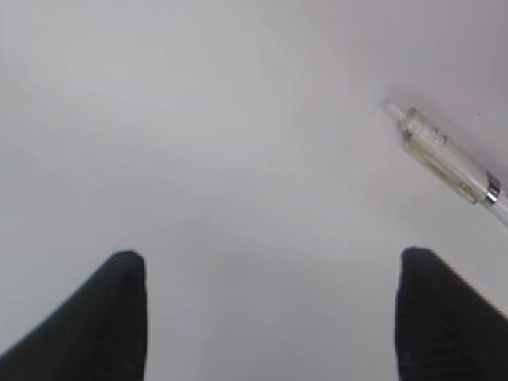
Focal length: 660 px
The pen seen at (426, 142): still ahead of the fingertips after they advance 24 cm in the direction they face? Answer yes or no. no
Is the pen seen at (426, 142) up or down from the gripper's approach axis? down
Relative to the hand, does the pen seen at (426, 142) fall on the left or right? right
